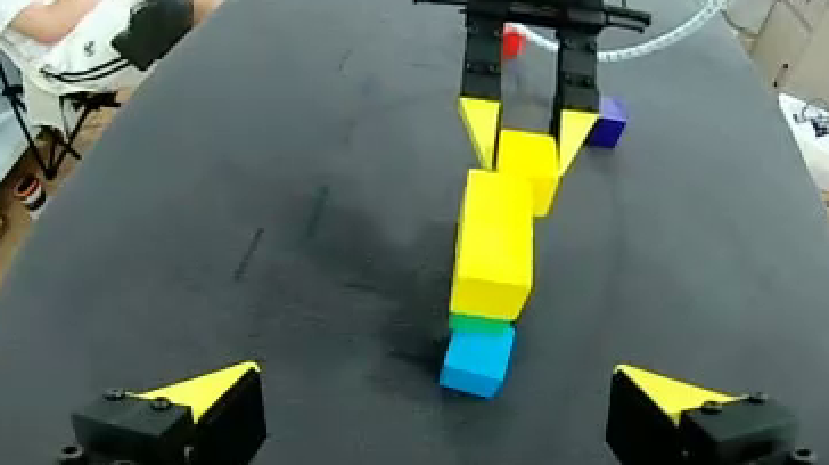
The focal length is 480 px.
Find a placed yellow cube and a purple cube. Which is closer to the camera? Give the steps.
Placed yellow cube: pixel (495, 226), depth ≈ 20.8 cm
Purple cube: pixel (606, 135), depth ≈ 37.7 cm
Comparison: 20.8 < 37.7
Closer: placed yellow cube
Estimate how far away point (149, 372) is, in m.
0.225
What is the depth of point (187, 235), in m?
0.289
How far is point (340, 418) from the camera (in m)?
0.227
